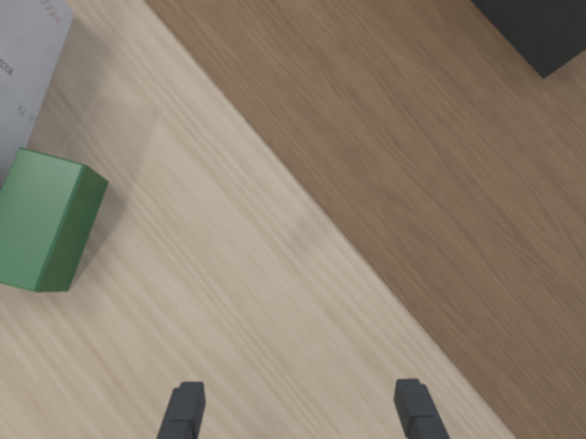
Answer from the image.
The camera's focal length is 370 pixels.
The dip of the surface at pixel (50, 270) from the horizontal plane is 89 deg.
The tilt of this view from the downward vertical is 12 deg.
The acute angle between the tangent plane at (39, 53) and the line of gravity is 0 deg.
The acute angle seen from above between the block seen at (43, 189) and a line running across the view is 76 deg.
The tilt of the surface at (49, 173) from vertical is 90 deg.
